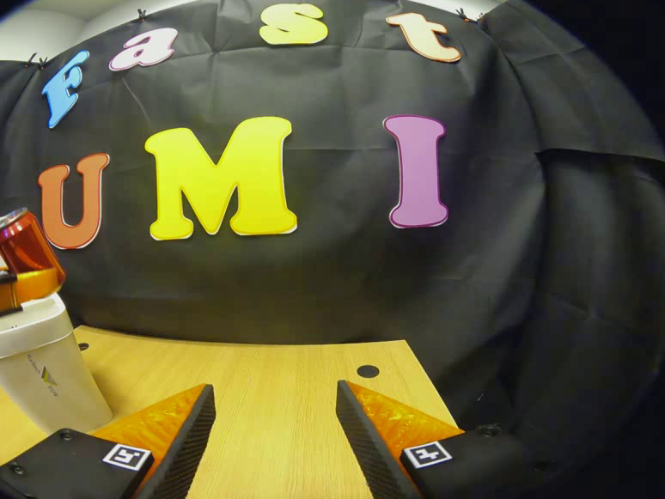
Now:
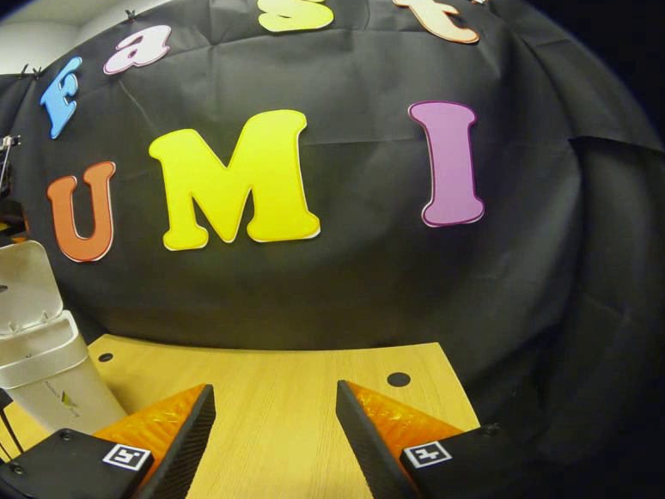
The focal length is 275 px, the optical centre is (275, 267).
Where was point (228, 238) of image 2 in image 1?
[212, 230]
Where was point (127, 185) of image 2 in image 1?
[120, 177]
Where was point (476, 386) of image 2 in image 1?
[445, 383]
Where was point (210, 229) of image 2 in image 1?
[195, 221]
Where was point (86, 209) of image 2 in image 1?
[76, 198]
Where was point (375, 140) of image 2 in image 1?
[352, 148]
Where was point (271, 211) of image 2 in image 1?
[254, 207]
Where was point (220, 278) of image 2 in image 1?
[201, 269]
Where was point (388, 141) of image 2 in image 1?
[363, 149]
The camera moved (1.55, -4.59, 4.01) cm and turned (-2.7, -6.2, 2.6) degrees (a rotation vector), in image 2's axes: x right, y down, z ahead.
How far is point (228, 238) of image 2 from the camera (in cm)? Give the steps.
Same point in image 1: (212, 230)
Lens distortion: too large to triangulate
Estimated depth ≈ 56.2 cm
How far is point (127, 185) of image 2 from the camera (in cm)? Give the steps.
Same point in image 1: (120, 177)
Lens distortion: too large to triangulate
Estimated depth ≈ 57.2 cm
